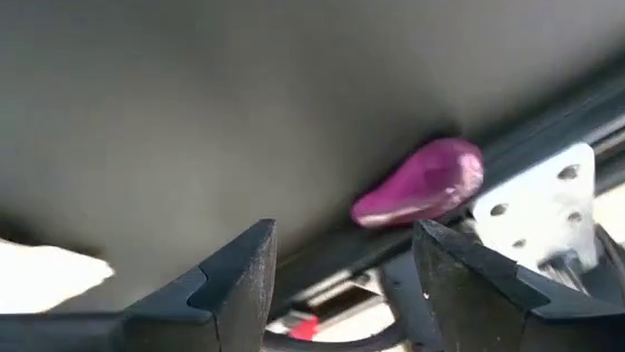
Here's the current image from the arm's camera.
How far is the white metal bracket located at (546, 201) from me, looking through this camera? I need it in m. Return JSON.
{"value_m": 0.167}

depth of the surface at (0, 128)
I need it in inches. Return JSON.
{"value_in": 4.0}

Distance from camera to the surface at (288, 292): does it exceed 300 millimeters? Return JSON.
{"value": false}

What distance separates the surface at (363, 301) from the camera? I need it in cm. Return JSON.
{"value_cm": 21.0}

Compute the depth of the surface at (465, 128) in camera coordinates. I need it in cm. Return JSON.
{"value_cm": 14.6}

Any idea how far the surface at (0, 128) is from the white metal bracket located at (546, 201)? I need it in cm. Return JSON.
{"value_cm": 20.7}

